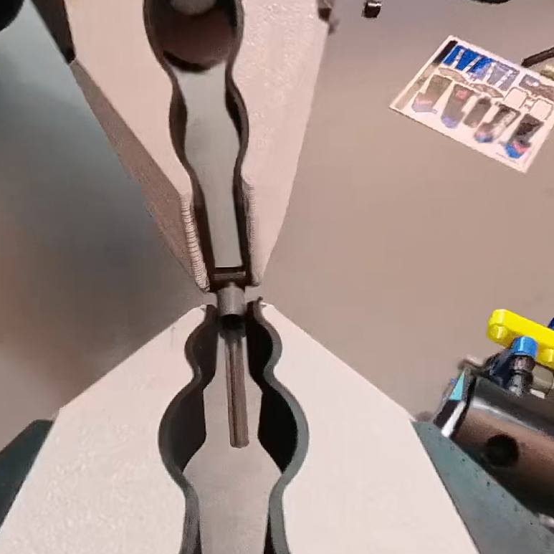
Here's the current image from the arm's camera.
Taking 30 mm as the threshold, is the spot at pixel [180, 533] beyond it from the camera? Yep
Taking 600 mm as the threshold, is the spot at pixel [60, 109] beyond it from the camera? Nope
Taking 200 mm as the threshold, is the spot at pixel [403, 327] beyond it from the camera? Yep
Taking 30 mm as the threshold, is the spot at pixel [2, 543] beyond it from the camera? Yep
Taking 200 mm as the threshold, is the spot at pixel [476, 56] beyond it from the camera? Yep
Taking 70 mm as the threshold, is the spot at pixel [541, 454] beyond it from the camera? Yep
Depth reading at the spot at pixel [536, 476]? Looking through the camera, the spot at pixel [536, 476] is about 145 mm away.
